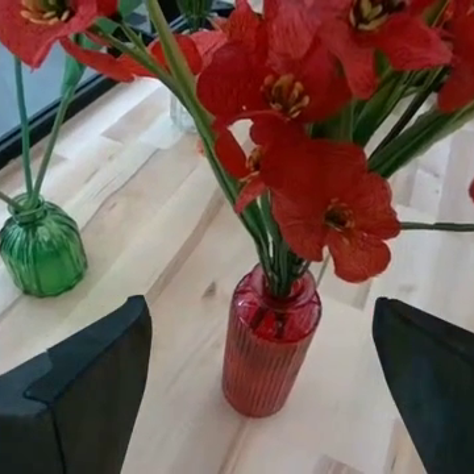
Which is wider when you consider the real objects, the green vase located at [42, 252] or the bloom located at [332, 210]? the green vase
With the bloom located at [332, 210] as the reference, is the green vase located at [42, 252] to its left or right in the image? left
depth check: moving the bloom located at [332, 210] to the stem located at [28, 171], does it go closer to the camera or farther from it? farther
